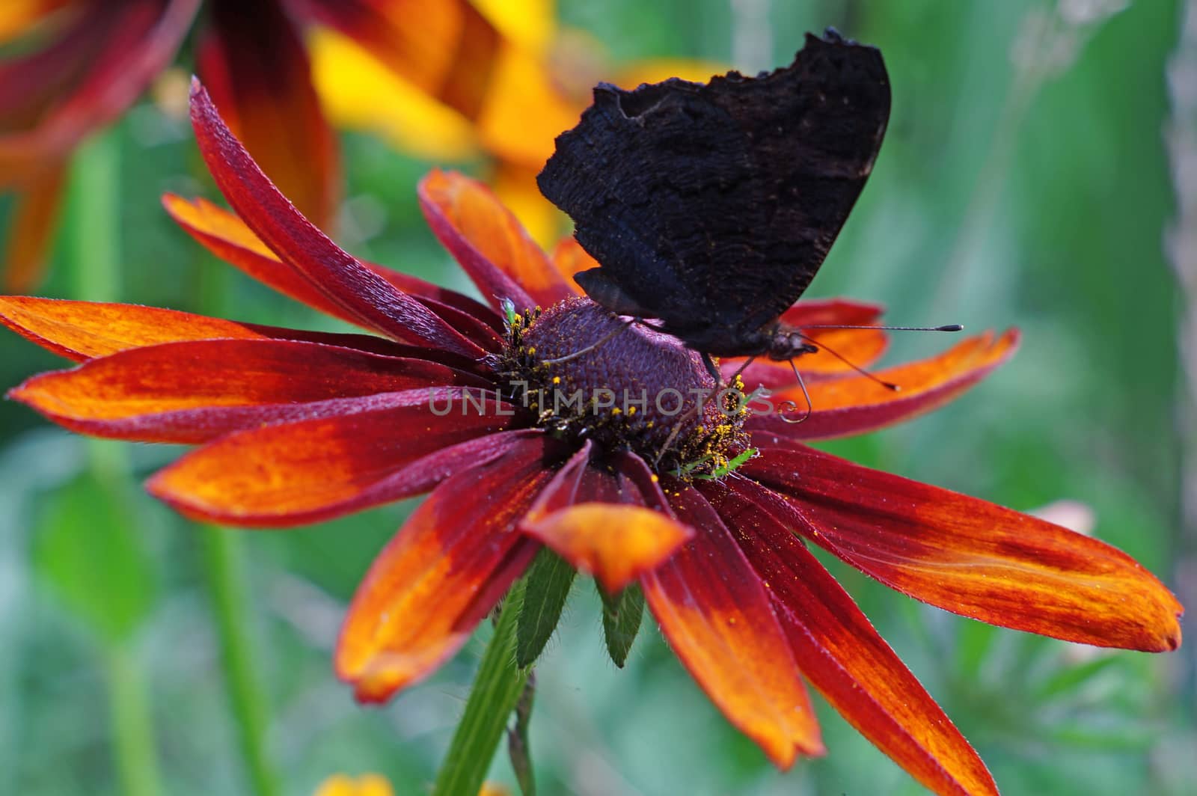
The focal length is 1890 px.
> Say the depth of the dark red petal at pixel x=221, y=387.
Roughly 15.0 cm from the viewpoint.
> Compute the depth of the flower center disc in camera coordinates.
I'd say 17.0 cm.
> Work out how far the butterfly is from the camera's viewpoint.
Approximately 17.0 cm.
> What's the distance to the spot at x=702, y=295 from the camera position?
The depth is 17.4 cm.
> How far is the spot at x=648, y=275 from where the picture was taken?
Its depth is about 17.4 cm.
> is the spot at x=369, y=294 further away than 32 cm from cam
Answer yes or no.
No.
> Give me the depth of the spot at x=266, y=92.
That's 21.7 cm.
